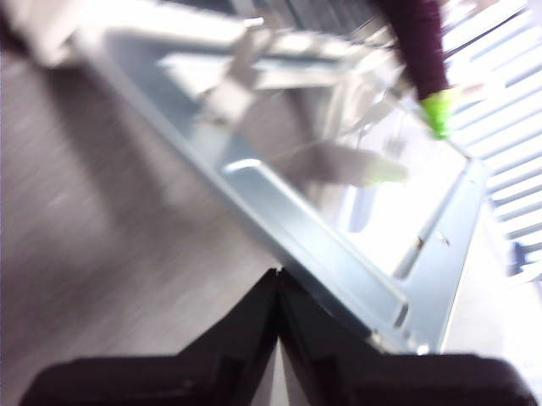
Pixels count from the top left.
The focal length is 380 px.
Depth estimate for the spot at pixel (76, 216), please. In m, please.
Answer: 0.165 m
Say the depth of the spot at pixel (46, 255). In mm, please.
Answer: 150 mm
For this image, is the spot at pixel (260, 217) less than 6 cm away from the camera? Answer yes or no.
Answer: No
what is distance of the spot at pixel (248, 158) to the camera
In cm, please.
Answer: 13.9 cm
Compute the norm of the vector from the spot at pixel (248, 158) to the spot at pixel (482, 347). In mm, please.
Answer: 474 mm
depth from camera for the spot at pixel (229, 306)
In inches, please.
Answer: 8.2 in
